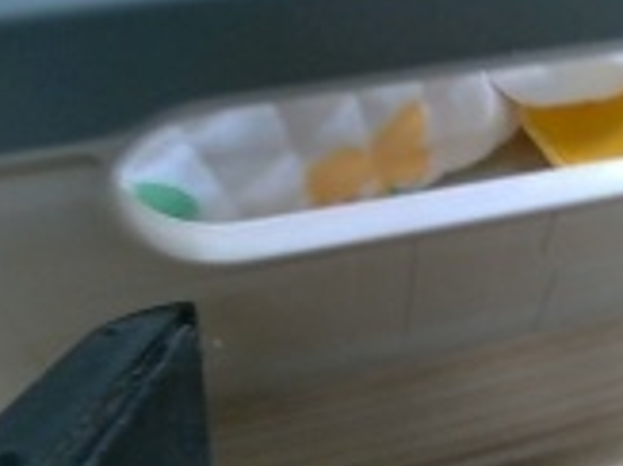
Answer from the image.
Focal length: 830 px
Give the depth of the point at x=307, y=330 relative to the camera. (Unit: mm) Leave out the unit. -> 127
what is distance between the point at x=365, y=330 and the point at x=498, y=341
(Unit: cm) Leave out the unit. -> 3.3
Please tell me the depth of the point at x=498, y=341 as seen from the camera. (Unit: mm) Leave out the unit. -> 152
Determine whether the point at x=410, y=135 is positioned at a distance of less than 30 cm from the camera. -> Yes.
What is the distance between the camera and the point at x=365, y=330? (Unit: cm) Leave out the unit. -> 13.2
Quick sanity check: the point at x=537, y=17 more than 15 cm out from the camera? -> No.
